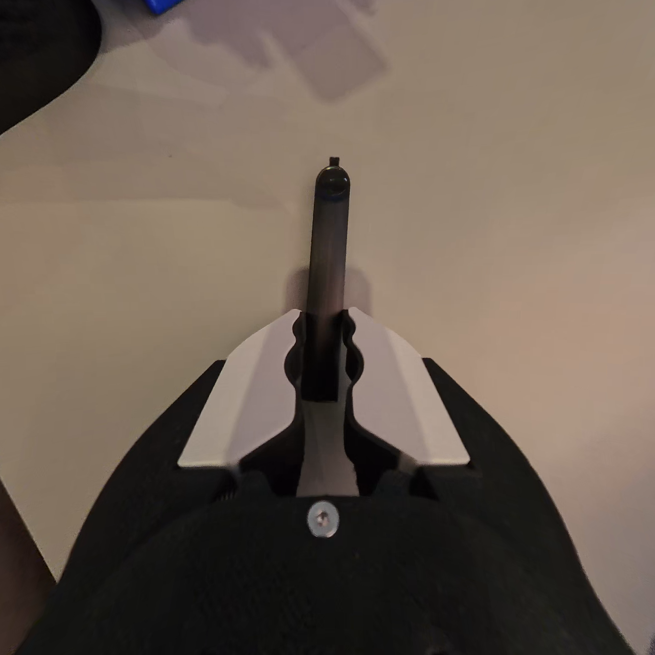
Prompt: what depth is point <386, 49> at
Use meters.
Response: 0.174 m

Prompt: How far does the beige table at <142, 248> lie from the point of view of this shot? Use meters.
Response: 0.162 m

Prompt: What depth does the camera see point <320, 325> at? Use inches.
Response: 5.5 in

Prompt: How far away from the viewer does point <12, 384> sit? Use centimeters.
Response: 15.3 cm

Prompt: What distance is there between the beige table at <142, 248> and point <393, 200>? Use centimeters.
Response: 15.1 cm

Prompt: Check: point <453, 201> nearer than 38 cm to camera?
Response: yep

